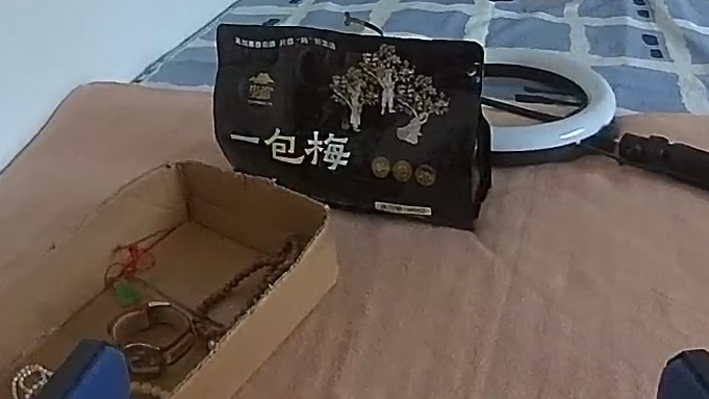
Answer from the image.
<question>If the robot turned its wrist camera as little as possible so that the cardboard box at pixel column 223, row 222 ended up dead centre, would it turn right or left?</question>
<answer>left</answer>
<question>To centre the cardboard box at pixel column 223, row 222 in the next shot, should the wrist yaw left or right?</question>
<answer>left</answer>
